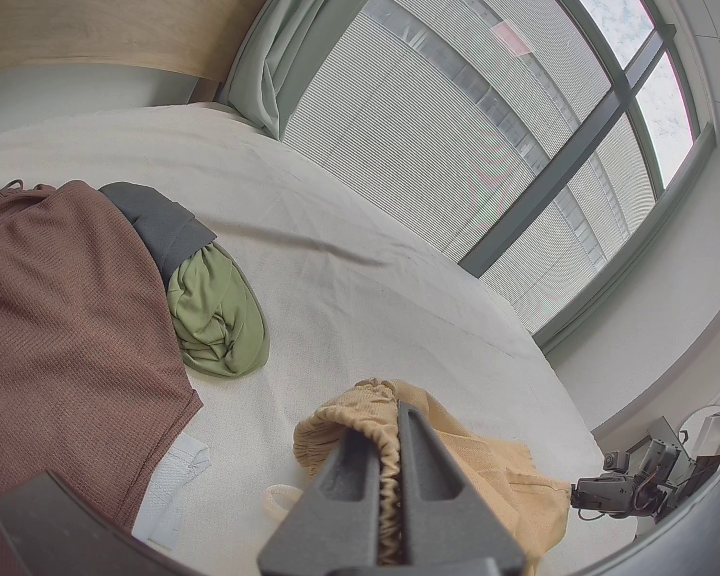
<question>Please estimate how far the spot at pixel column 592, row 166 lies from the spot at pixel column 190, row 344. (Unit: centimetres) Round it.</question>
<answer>192</answer>
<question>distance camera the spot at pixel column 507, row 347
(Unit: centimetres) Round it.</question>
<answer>78</answer>
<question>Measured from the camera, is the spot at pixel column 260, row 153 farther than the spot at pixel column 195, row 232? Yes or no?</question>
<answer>yes</answer>
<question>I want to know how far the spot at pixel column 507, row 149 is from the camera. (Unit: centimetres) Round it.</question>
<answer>107</answer>
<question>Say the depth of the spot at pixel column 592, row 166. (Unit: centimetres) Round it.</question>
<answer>102</answer>
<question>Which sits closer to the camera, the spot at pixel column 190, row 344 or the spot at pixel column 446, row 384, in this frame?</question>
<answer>spot at pixel column 190, row 344</answer>
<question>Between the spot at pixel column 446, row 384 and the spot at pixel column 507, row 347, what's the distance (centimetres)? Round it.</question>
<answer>53</answer>
